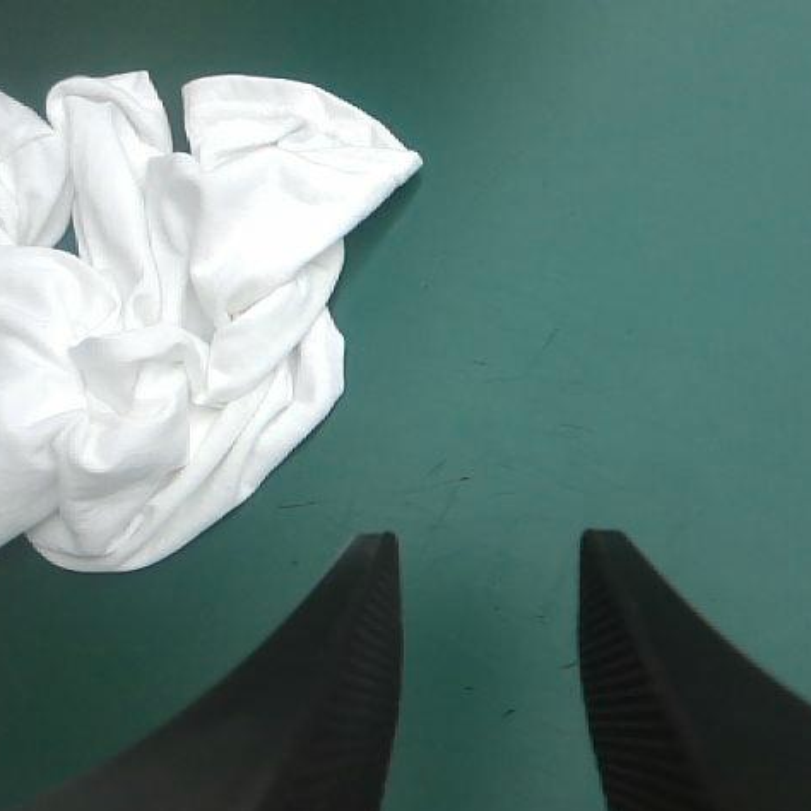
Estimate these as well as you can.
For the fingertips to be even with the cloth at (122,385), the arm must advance 22.3 centimeters.
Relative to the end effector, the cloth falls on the left.
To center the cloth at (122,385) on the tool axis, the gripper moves 14.7 centimeters to the left and 5.7 centimeters down.
